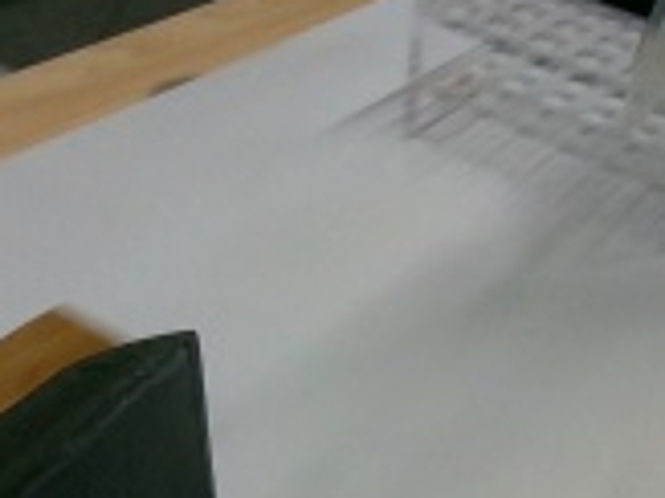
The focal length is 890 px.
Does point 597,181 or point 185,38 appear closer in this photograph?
point 597,181

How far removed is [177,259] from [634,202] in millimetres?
216

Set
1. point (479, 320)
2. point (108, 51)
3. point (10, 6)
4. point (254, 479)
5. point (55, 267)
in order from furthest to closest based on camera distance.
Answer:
point (10, 6) → point (108, 51) → point (55, 267) → point (479, 320) → point (254, 479)

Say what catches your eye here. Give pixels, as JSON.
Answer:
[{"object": "clear plastic rack", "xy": [573, 83]}]

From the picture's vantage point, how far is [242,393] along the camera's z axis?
325mm

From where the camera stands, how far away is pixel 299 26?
626mm

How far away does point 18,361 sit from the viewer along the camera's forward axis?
216 millimetres

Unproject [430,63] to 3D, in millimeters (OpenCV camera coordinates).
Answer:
(61, -111, 546)

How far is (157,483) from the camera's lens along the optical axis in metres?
0.082

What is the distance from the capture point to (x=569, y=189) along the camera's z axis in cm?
43.7

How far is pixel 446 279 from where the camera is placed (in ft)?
1.244

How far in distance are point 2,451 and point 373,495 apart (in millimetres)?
228

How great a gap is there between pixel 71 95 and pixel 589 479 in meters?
0.368

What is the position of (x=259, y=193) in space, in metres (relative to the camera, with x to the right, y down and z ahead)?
(-0.031, -0.024, 0.429)

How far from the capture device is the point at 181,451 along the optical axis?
8.6 cm

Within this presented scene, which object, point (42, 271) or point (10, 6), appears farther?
point (10, 6)

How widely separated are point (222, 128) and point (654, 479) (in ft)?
0.927

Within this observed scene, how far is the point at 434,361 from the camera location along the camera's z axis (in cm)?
33.9
